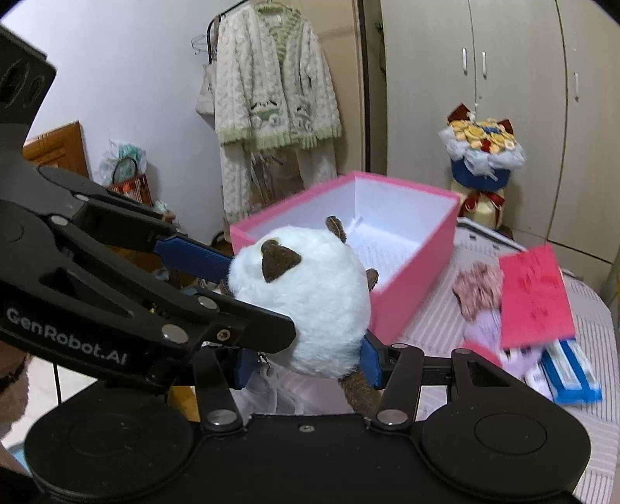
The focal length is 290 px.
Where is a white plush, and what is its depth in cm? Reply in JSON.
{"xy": [324, 293], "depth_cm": 12.4}
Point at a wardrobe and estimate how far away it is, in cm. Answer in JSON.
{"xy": [494, 55], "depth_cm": 61.8}
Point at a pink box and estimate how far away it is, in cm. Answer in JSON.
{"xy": [399, 225], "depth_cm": 49.6}
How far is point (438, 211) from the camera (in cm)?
42.9
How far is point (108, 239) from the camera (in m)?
0.123
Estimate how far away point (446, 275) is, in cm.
42.4
